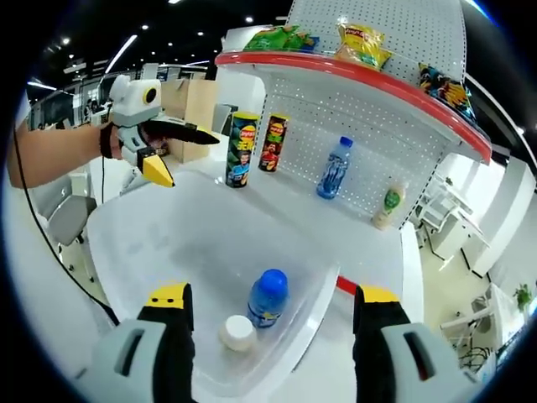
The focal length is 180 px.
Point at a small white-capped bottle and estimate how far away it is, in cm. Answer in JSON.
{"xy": [239, 332], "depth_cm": 18.9}
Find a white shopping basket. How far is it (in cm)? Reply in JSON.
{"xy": [159, 243], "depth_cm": 39.2}
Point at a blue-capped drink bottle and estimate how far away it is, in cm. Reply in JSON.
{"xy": [268, 297], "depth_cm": 23.8}
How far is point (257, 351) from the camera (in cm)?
28.1
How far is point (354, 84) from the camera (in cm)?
27.4
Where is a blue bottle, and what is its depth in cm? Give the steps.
Pixel: (335, 168)
Opposite edges: (326, 164), (346, 172)
Span in the image = √((346 − 326)² + (172 − 164)²) = 22 px
Actual span ≈ 6.6 cm
Distance from the camera = focal length × actual span / span in the image = 180 × 6.6 / 22 = 54.0 cm
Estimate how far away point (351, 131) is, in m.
0.528
